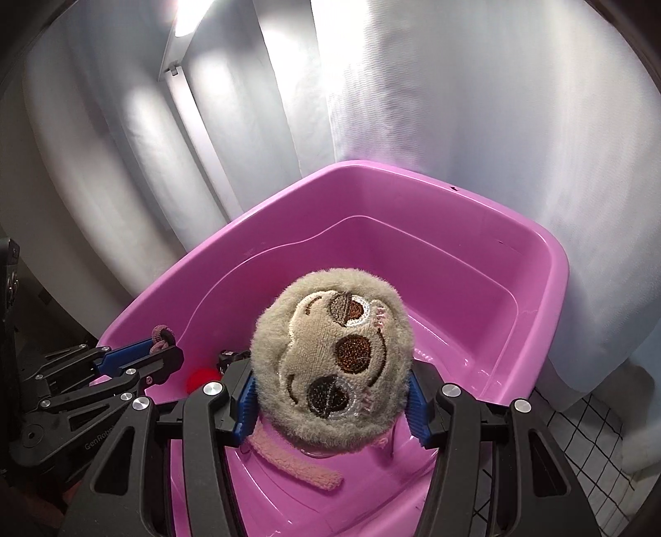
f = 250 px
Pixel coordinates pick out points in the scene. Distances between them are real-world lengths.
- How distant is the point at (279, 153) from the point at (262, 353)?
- Looks like 17.1 inches.
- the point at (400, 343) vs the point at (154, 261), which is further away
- The more distant is the point at (154, 261).
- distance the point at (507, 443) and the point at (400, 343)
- Estimated: 2.1 inches.
